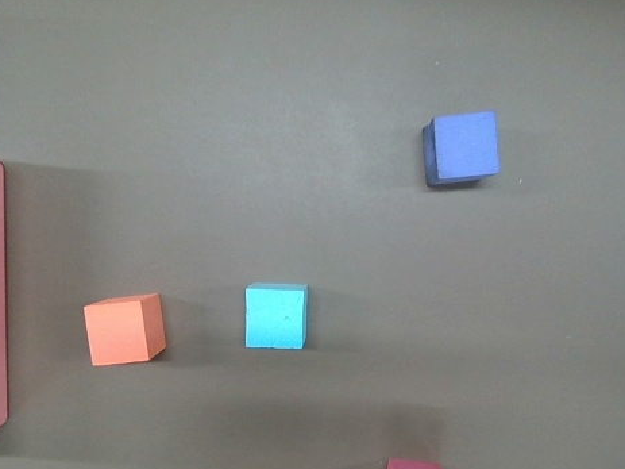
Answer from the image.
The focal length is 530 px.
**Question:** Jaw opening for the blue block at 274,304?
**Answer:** 2.4 inches

